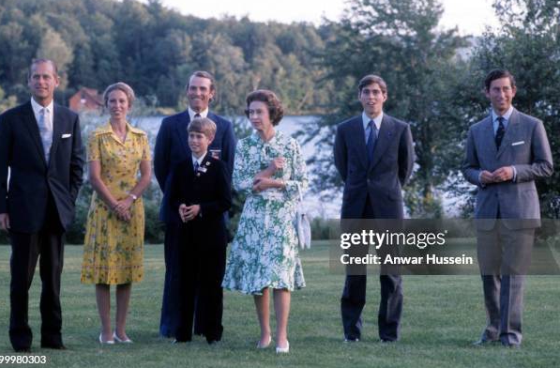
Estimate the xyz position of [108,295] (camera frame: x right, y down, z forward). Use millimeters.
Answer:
(-1552, 1005, 18154)

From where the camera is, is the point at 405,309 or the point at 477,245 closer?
the point at 477,245

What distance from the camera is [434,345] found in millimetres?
17564

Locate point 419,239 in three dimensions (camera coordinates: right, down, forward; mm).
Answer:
(1735, 693, 24924)

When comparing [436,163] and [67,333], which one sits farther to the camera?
[436,163]

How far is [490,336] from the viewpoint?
17565 mm

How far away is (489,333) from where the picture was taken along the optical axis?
17.6 metres

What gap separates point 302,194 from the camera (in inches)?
681

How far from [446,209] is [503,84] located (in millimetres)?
42926

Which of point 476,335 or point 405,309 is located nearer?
point 476,335

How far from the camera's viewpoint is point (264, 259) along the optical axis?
17015 mm

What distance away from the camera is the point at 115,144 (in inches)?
717

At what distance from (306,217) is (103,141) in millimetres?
2106

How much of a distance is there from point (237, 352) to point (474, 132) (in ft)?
10.5

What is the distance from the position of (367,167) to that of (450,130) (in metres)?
34.8

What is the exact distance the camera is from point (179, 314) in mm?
17936

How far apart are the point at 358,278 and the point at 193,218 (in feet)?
5.32

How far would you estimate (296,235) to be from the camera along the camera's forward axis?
687 inches

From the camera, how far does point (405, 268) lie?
29471 mm

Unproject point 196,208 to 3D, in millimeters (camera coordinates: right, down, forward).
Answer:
(-735, 219, 17671)

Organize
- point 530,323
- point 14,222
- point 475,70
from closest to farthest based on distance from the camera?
point 14,222 → point 530,323 → point 475,70

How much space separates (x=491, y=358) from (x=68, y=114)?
4.21 metres

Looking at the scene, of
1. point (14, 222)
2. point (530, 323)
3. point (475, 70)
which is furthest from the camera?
point (475, 70)
